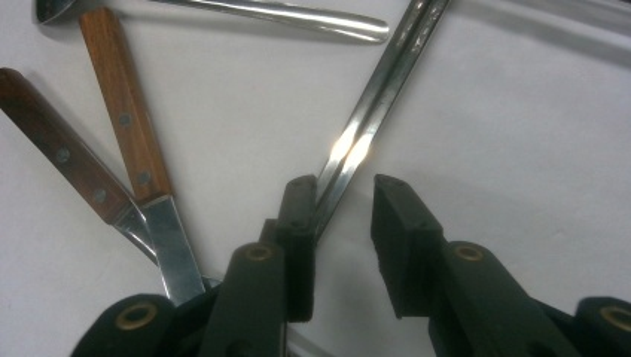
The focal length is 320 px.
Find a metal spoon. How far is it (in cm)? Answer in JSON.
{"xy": [366, 29], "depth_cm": 13.6}
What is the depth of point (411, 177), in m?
0.12
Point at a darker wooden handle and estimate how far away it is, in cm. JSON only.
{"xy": [103, 36], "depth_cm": 14.5}
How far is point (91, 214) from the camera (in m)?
0.14
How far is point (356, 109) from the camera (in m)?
0.13
